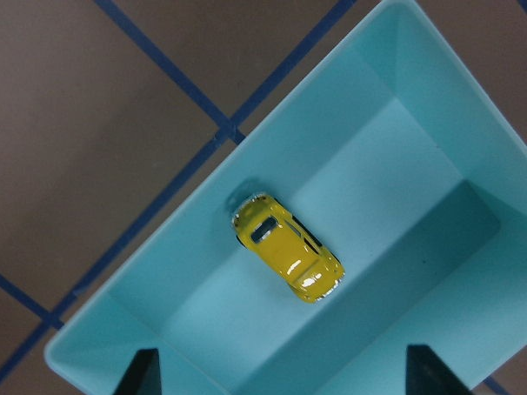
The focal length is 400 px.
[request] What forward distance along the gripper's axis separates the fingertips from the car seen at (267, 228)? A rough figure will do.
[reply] 0.16m.
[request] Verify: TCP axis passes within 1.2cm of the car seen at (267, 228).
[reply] No.
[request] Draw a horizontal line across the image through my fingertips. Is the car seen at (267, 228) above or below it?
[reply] Above.
